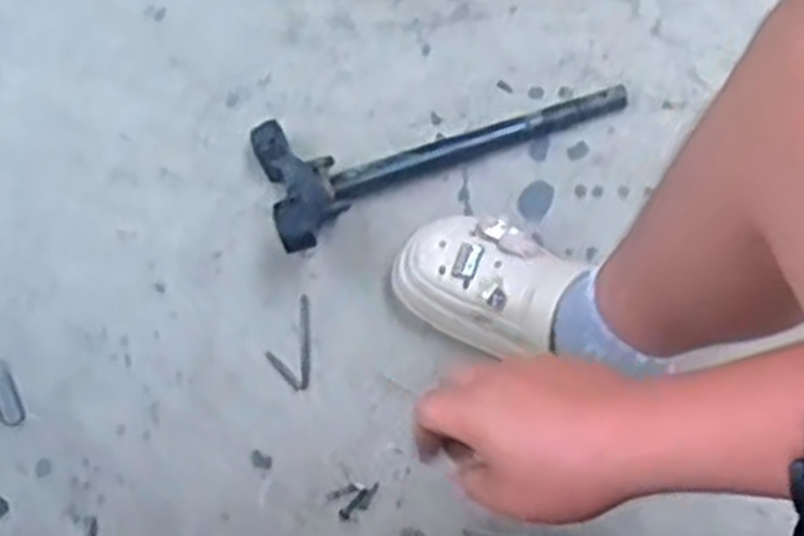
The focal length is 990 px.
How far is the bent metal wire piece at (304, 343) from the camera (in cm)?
96.4
